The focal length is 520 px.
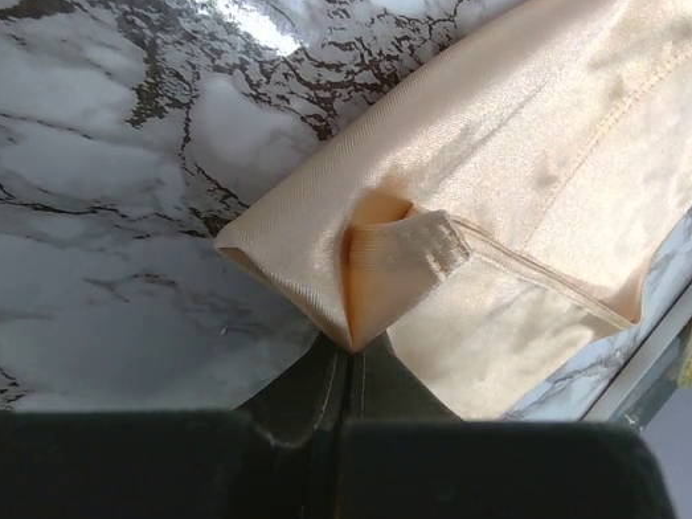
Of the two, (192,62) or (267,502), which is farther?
(192,62)

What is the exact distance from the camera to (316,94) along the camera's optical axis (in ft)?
0.384

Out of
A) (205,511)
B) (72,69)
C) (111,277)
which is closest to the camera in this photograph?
(205,511)

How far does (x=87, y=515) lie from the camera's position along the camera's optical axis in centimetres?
3.1

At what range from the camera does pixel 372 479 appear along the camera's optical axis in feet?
0.101

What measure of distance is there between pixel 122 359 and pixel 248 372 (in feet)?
0.130

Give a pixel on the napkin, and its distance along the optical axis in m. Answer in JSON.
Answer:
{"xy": [548, 159], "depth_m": 0.180}

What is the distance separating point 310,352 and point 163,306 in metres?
0.040

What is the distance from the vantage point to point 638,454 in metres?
0.031

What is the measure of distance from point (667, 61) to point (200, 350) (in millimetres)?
199

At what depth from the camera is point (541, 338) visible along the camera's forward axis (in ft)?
0.872

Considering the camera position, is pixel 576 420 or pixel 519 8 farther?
pixel 576 420

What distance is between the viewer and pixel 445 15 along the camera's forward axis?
0.409ft

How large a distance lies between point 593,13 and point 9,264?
157 mm

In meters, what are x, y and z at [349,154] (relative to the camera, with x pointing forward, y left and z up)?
(0.122, -0.001, 0.025)

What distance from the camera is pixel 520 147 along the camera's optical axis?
0.164 metres

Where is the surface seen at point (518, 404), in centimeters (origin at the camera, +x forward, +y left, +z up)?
(33.9, -11.5, -9.7)

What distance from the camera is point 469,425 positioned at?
0.033 m
